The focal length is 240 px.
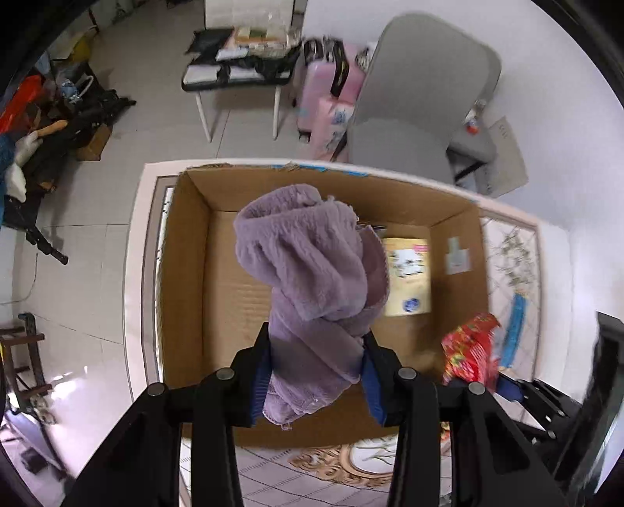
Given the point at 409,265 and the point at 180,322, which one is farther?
the point at 409,265

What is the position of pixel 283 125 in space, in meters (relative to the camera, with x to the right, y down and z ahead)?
(-0.162, -0.743, 1.106)

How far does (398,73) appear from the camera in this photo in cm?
49.4

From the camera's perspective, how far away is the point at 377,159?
681mm

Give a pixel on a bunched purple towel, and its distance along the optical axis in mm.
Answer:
(308, 264), 84 mm

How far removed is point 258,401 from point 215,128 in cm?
134.1

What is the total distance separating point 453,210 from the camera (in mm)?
268

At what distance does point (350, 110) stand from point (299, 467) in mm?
1041

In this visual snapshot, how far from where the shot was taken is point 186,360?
20.9 centimetres

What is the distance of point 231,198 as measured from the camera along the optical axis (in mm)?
252

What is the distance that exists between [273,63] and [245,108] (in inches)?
20.93

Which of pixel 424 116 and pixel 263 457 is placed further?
pixel 424 116

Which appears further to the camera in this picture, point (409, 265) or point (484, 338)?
point (409, 265)

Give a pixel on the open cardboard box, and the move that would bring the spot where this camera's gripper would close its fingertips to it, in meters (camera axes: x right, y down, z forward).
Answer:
[187,273], offset (-0.132, -0.026, 0.095)

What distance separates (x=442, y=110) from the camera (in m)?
0.594

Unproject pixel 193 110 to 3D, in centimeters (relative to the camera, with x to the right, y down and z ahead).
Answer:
(-69.6, -88.8, 103.3)

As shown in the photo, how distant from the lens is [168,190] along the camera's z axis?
28.8 cm

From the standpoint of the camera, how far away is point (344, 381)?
103 millimetres

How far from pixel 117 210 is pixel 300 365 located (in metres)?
1.336
